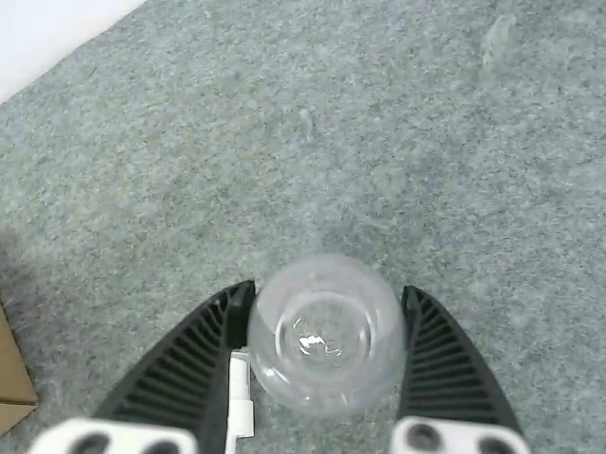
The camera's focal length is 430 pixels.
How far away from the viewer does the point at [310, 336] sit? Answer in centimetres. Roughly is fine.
12 centimetres, roughly.
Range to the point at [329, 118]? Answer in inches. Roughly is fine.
Estimated at 13 inches.
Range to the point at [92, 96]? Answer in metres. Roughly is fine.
The point at [92, 96] sits about 0.39 metres away.
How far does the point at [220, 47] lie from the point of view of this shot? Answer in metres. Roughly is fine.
The depth is 0.39 metres.
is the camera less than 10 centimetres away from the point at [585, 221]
nope
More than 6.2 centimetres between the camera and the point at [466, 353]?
yep
